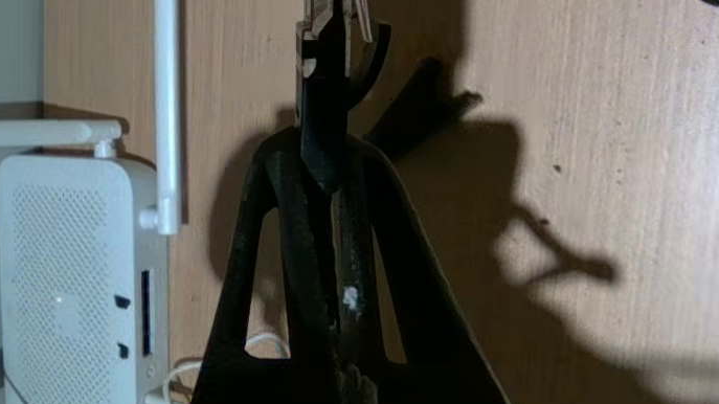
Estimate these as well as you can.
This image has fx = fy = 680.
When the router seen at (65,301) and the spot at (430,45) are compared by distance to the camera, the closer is the spot at (430,45).
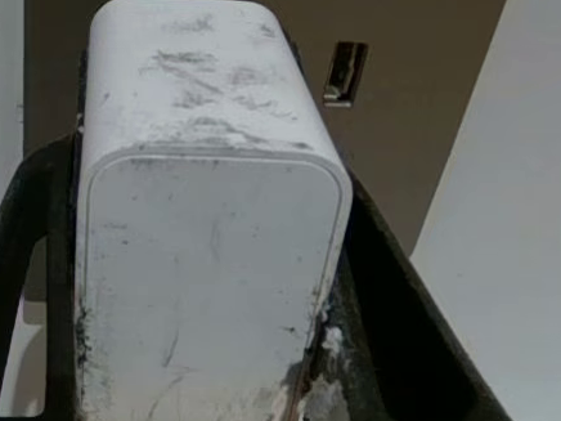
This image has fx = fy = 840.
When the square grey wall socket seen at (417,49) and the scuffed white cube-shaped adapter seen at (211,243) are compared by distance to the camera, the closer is the scuffed white cube-shaped adapter.
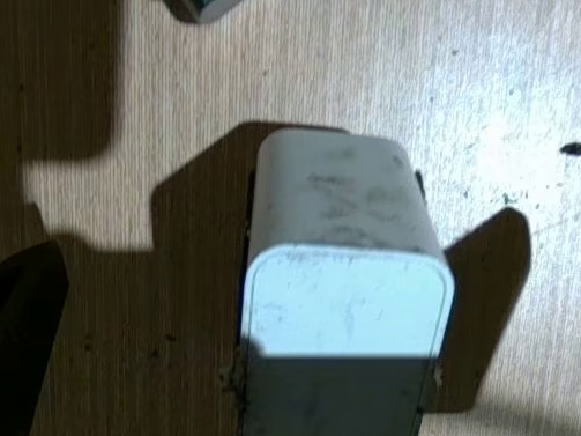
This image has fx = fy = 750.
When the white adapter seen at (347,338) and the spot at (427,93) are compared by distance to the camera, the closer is the white adapter seen at (347,338).
